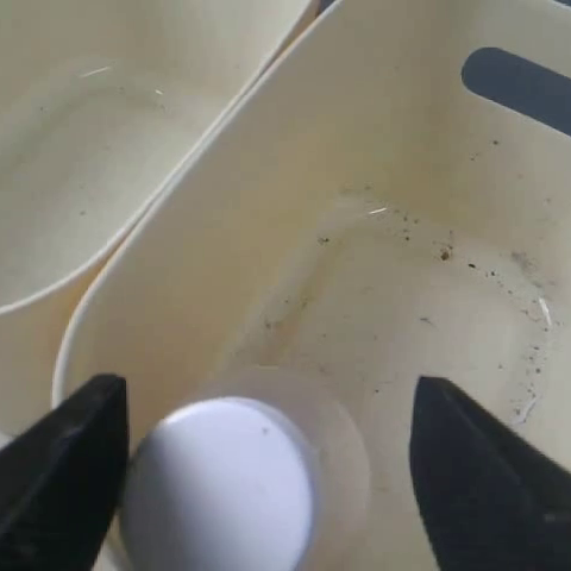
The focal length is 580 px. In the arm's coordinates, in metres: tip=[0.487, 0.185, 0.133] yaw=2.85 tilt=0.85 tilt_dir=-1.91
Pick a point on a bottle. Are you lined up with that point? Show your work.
Bottle: at (220, 481)
Where the gripper would land if lowered vertically: (246, 500)
Gap right in the image ≈ -0.010 m
Gap up in the image ≈ -0.016 m, after correcting for the viewing angle (in raw pixels, the point is above the landing spot)
Image right, in the arm's axes = (cos(yaw), sin(yaw)) = (cos(2.85), sin(2.85)) = (-0.958, 0.287)
Image up, in the arm's axes = (-sin(yaw), cos(yaw)) = (-0.287, -0.958)
Move = gap right * image right + gap up * image up = -0.010 * (-0.958, 0.287) + (-0.016) * (-0.287, -0.958) = (0.014, 0.012) m
Target = tip + move = (0.487, 0.185) + (0.014, 0.012) = (0.501, 0.197) m
Distance to move = sqrt(0.014^2 + 0.012^2) = 0.018 m
Lined up (within 0.02 m)? 0.018 < 0.02, so yes
